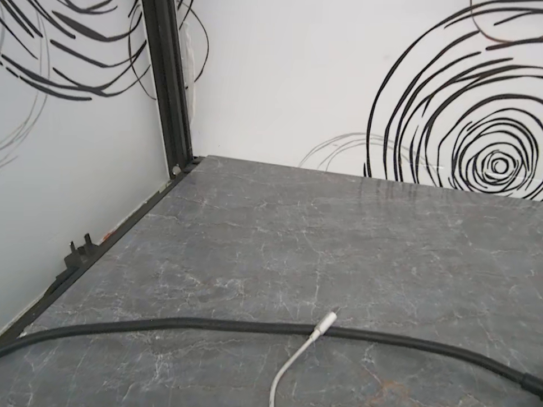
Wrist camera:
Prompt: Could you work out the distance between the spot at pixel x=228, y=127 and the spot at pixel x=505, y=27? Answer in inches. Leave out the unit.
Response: 14.2

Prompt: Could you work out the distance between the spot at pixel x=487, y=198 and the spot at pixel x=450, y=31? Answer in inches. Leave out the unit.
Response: 7.3

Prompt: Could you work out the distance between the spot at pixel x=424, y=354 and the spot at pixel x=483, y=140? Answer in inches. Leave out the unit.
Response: 12.4

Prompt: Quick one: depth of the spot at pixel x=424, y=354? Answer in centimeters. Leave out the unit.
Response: 25.9

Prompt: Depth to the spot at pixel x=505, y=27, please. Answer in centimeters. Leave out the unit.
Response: 42.1

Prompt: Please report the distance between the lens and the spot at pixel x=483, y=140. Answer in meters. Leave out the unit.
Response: 0.471

